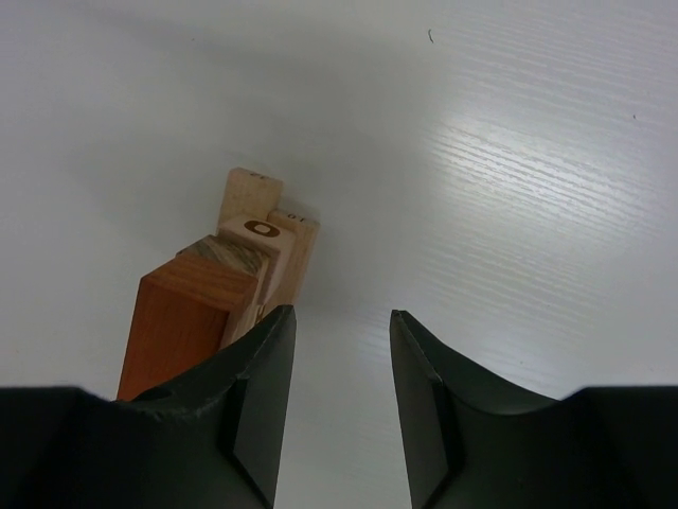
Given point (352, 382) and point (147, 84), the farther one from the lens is point (352, 382).
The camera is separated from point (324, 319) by 23.6 cm.
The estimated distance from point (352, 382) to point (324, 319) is 4.2 cm.
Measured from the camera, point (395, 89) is 19.7 cm away.
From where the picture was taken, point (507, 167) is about 20.0 cm away.
